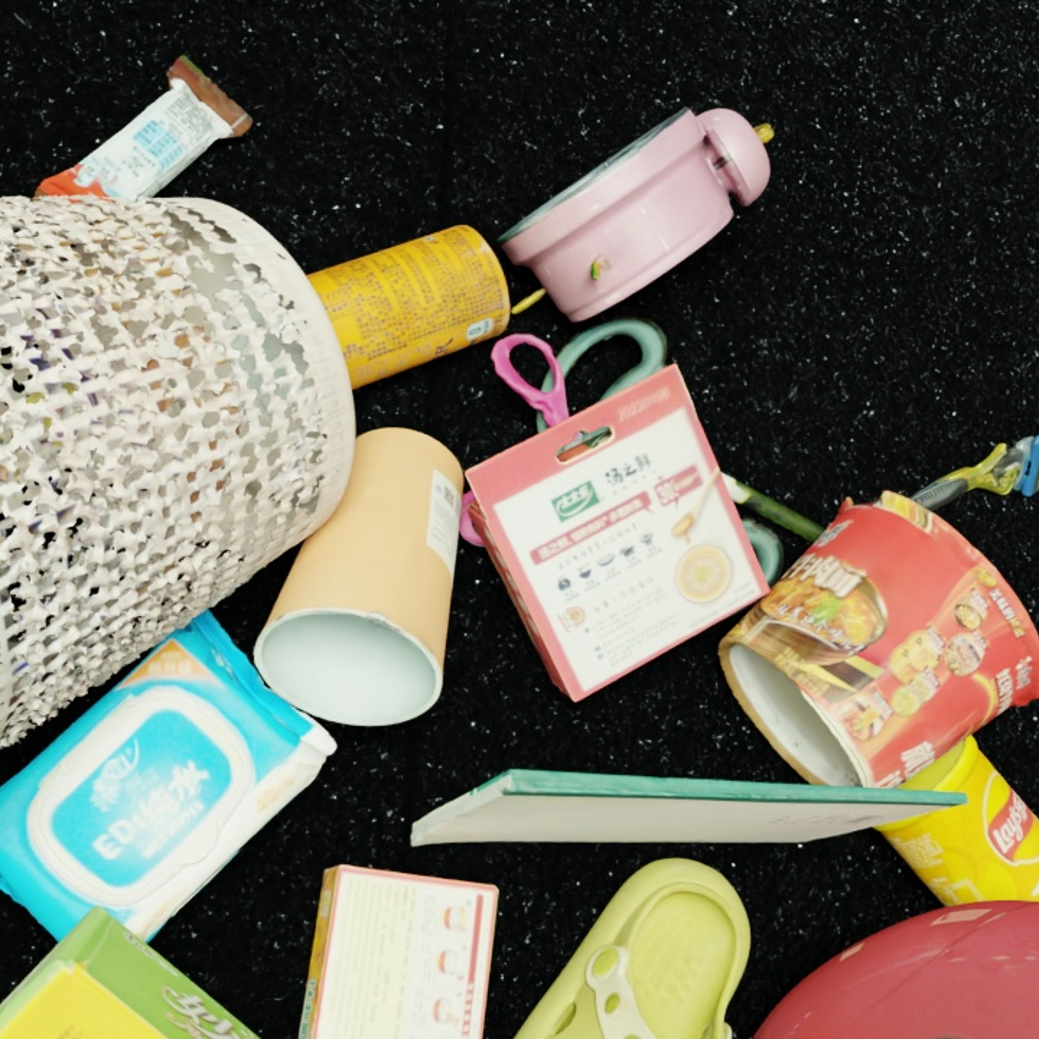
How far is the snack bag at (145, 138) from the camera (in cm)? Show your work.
Opposite edges: (35, 195), (187, 57)
True span across the line of sight ≈ 9.7 cm
Apparent span = sqrt((187 - 35)^2 + (195 - 57)^2) = 205 px
Focal length ≈ 1320 px
Depth = focal length * true span / apparent span = 1320 * 9.7 / 205 = 62.5 cm
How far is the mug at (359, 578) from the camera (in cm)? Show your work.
Opposite edges: (446, 447), (317, 718)
True span across the line of sight ≈ 13.4 cm
Apparent span = sqrt((446 - 317)^2 + (718 - 447)^2) = 300 px
Depth = focal length * true span / apparent span = 1320 * 13.4 / 300 = 59.0 cm
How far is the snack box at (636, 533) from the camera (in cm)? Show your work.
Opposite edges: (561, 420), (678, 645)
True span across the line of sight ≈ 12.2 cm
Apparent span = sqrt((678 - 561)^2 + (645 - 420)^2) = 254 px
Depth = focal length * true span / apparent span = 1320 * 12.2 / 254 = 63.4 cm
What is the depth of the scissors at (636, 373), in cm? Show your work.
Opposite edges: (463, 535), (781, 537)
True span across the line of sight ≈ 16.6 cm
Apparent span = sqrt((781 - 463)^2 + (537 - 535)^2) = 318 px
Depth = focal length * true span / apparent span = 1320 * 16.6 / 318 = 68.9 cm
